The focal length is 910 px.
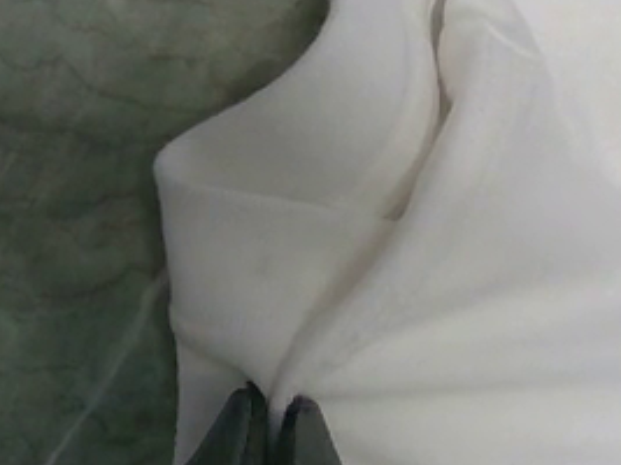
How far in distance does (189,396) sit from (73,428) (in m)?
0.02

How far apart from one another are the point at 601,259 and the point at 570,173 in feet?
0.07

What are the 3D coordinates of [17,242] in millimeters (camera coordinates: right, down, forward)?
(-47, 2, 147)

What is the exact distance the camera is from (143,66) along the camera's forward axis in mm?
150

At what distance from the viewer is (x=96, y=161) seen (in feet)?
0.49

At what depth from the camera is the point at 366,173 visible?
0.559 feet

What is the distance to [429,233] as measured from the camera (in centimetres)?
17.8

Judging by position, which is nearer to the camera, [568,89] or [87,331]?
[87,331]

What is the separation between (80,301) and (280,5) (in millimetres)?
60

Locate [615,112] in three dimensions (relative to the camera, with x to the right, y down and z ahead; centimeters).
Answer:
(6.5, -2.5, 19.6)

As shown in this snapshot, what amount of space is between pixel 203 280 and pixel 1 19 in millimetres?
53

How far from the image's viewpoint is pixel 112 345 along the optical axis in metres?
0.16

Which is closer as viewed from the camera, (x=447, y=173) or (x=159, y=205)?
(x=159, y=205)

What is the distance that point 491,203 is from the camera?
0.602 feet

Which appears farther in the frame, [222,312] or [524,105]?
[524,105]

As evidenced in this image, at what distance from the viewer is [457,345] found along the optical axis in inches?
7.36

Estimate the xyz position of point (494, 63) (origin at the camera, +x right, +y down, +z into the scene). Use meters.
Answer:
(0.035, -0.032, 0.176)

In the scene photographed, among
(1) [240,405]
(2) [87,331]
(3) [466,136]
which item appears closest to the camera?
(1) [240,405]

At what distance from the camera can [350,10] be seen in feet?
0.53

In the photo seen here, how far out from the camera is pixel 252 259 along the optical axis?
16.2 cm

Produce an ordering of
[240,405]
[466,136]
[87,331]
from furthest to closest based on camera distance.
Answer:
[466,136]
[87,331]
[240,405]

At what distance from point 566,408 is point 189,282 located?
100mm

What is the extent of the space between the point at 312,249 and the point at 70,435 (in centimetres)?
5.4
